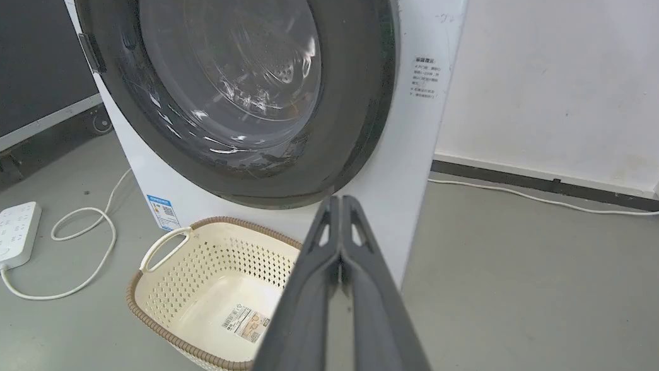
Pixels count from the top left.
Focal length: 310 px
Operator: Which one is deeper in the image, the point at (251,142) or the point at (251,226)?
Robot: the point at (251,226)
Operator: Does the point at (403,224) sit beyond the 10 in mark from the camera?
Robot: yep
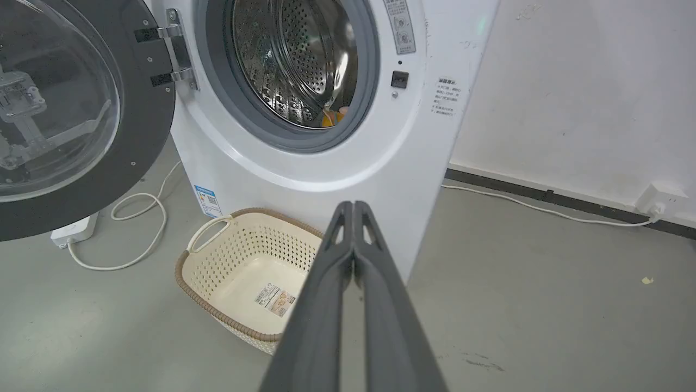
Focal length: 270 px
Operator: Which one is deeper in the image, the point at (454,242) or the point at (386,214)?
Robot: the point at (454,242)
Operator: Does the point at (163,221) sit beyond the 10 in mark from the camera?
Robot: yep
